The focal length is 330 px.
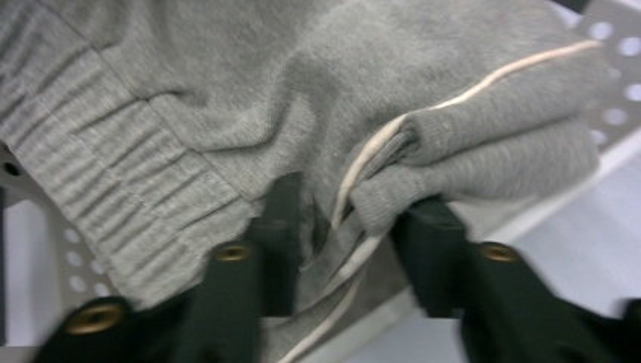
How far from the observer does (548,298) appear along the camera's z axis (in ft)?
0.184

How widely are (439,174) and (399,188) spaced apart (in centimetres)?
1.1

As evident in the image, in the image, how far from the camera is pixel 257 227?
2.97 inches

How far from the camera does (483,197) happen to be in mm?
89

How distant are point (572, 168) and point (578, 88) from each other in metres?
0.023

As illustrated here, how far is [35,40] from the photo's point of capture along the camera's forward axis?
157mm

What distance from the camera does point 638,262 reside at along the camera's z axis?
164 millimetres

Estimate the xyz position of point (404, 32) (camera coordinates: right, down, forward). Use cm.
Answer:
(2.6, -4.6, 10.1)

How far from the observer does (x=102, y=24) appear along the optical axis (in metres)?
0.161

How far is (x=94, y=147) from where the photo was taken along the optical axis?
133 millimetres

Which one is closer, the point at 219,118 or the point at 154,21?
the point at 219,118

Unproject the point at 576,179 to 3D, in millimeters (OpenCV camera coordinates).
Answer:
(77, -1, 97)

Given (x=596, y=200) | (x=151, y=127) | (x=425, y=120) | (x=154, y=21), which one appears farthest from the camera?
(x=596, y=200)

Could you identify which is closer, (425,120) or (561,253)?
(425,120)

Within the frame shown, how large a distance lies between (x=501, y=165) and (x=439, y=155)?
20 millimetres

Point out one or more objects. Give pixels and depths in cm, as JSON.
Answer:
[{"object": "garment", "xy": [227, 74], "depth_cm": 15.0}]

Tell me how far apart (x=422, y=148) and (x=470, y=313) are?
1.45 inches

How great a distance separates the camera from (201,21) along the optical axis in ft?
0.520
